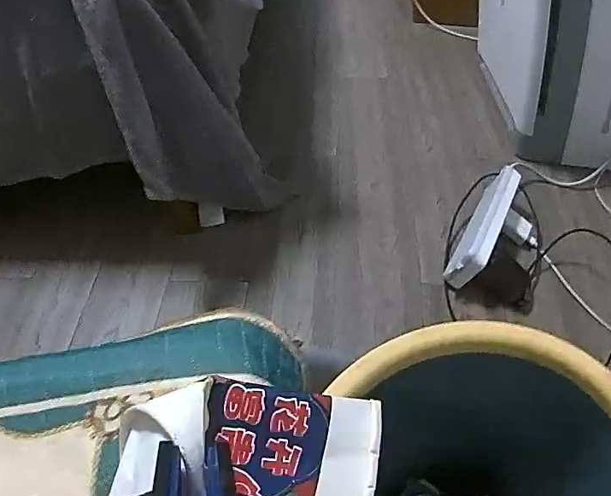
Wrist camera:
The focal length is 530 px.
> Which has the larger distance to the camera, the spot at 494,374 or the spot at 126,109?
the spot at 126,109
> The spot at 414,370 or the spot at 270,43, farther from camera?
the spot at 270,43
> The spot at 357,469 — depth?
approx. 13.4 cm
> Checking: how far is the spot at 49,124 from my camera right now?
approx. 65.9 cm
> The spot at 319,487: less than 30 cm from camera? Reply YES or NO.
YES
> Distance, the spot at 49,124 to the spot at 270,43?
approx. 78.6 cm
